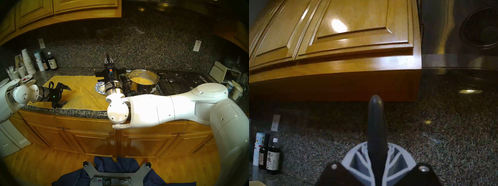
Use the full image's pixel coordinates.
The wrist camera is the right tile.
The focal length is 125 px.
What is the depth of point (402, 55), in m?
0.345
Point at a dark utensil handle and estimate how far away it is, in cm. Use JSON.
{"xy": [376, 123], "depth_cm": 10.6}
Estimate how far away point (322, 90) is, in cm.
54.4
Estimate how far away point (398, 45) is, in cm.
33.6
